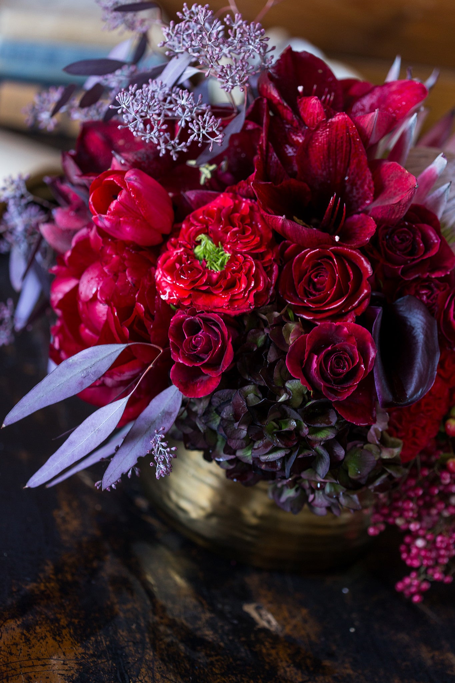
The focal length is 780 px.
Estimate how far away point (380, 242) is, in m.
0.41
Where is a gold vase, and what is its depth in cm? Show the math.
Pixel: (252, 518)
Edge pixels: (143, 481), (358, 555)
Span in the image = √((358 − 143)² + (555 − 481)²) = 227 px
True span ≈ 14.0 cm
Depth = focal length × true span ÷ span in the image = 780 × 14.0 ÷ 227 = 48.1 cm
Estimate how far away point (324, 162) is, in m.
0.41
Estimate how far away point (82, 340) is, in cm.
43.5
